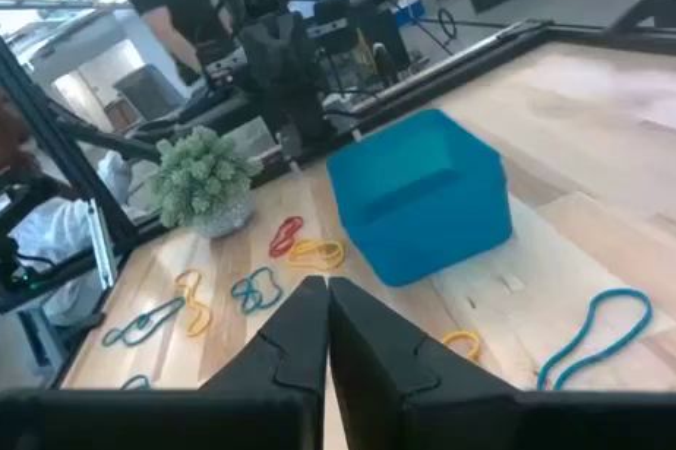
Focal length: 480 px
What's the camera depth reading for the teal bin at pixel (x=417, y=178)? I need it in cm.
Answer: 48.6 centimeters
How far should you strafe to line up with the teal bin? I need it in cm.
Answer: 12.6 centimeters right
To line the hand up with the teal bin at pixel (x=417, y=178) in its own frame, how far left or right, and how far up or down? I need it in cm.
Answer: 12.6 centimeters right and 8.3 centimeters down
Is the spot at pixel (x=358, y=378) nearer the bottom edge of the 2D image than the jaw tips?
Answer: yes
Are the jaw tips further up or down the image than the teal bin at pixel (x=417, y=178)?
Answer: down
